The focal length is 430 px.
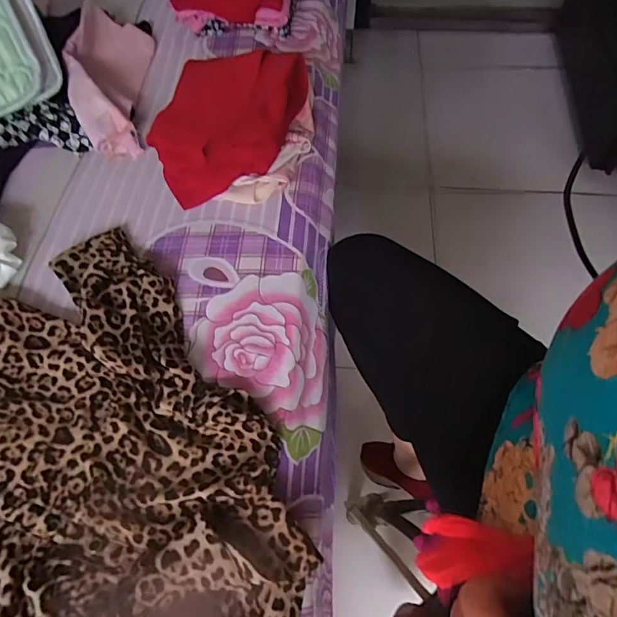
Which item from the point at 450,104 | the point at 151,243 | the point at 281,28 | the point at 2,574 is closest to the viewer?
the point at 2,574

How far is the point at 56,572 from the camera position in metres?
0.390

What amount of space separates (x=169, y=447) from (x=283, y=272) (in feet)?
0.789

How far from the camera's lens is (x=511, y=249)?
59.89 inches

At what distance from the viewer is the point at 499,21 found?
1.602 m

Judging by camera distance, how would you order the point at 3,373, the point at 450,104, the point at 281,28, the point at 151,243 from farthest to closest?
the point at 450,104
the point at 281,28
the point at 151,243
the point at 3,373

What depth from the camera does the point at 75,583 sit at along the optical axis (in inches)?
15.40

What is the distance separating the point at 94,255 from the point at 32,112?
0.257m

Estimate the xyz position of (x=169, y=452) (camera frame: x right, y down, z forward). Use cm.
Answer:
(-14.2, 14.7, 44.1)

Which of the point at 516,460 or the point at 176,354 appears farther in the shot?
the point at 176,354

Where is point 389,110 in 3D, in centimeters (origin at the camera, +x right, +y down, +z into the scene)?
(30.5, -75.0, 163.3)

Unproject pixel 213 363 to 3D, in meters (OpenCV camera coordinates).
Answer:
(-0.109, 0.063, 0.492)

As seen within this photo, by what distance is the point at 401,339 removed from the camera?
54.7 cm

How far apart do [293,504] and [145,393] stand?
195 millimetres

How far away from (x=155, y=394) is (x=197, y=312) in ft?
0.366

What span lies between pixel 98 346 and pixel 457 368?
41.7 cm

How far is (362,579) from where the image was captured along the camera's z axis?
0.867m

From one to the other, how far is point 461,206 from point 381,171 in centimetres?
28.7

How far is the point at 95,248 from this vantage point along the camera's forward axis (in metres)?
0.547

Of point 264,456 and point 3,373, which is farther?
point 3,373

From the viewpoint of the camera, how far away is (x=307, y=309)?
54.0cm

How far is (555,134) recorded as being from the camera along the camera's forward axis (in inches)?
64.97

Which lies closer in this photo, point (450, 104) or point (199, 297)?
point (199, 297)
